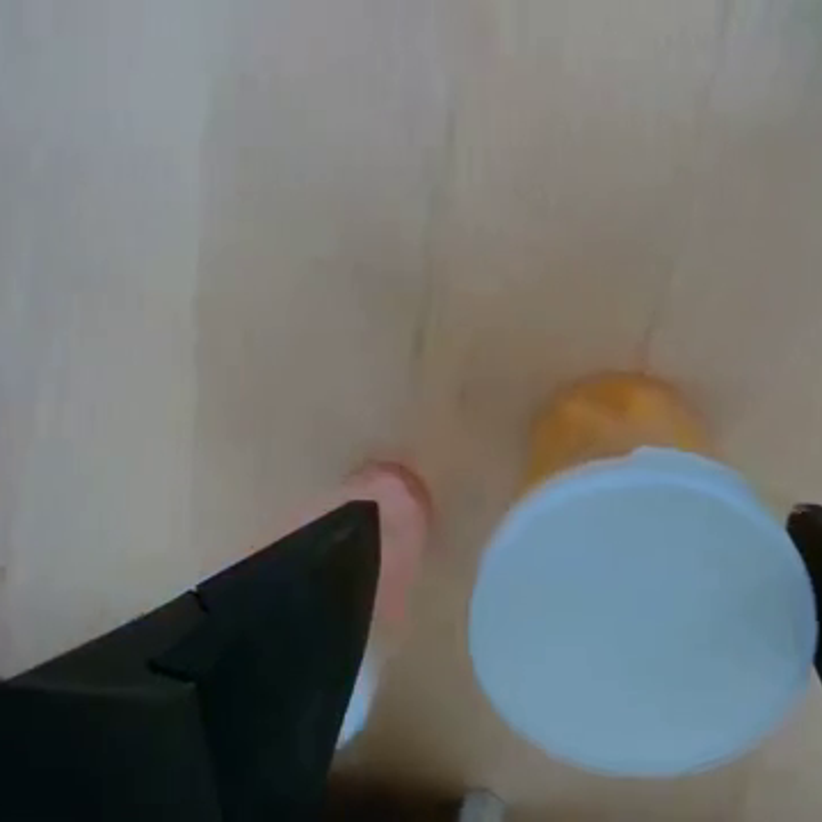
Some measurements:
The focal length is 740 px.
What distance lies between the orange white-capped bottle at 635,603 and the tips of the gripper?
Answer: 1.7 centimetres
